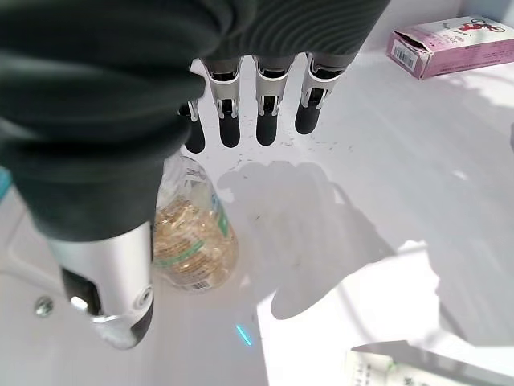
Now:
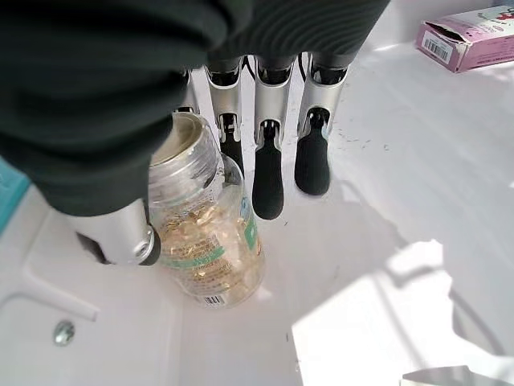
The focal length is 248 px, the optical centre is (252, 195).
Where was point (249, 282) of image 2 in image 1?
[220, 270]
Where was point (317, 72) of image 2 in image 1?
moved
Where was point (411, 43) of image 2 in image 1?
[382, 50]
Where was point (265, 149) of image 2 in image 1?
moved
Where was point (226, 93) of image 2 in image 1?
moved
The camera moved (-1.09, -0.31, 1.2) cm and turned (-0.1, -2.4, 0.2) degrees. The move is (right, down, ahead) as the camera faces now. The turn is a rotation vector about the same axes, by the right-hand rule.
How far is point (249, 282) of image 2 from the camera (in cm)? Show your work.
Match in image 1: (220, 270)
Lens distortion: small
Corrected for the turn = (220, 270) rotated by (0.1, 2.4, -0.2) degrees = (231, 269)
Parallax in x = 231 - 249 = -18 px
Pixels from centre = 231 - 252 = -21 px
Depth = (focal length × move right - pixels from centre × move ahead) / parallax = (248 × (-1.09) - (-21) × 1.2) / (-18) = (-270.32 - (-25.2)) / (-18) = -245.12 / (-18) = 13.6 cm
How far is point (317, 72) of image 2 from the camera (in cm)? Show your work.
Match in image 1: it moved, so can't triangulate
Depth by eye ≈ 10.8 cm
